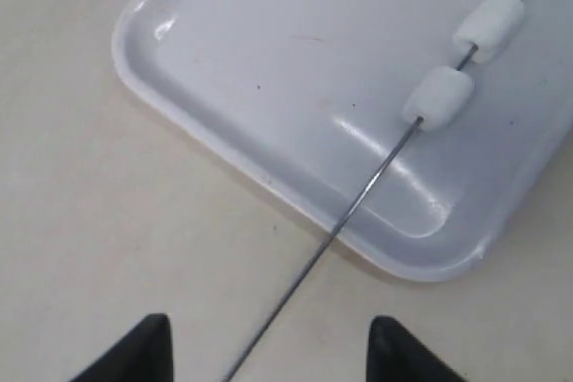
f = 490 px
you need to point at the tray at <247, 101> - up or down in your camera picture? Format: JSON
Answer: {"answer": "up"}
What is the distance between the camera and the tray at <247, 101>? Use m. No need to be exact. Format: JSON
Answer: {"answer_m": 0.23}
Estimate the left/right move needed to align the gripper with the tray at <247, 101>. Use m. No need to be exact. Format: JSON Count right as positive.
Answer: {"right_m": -0.01}
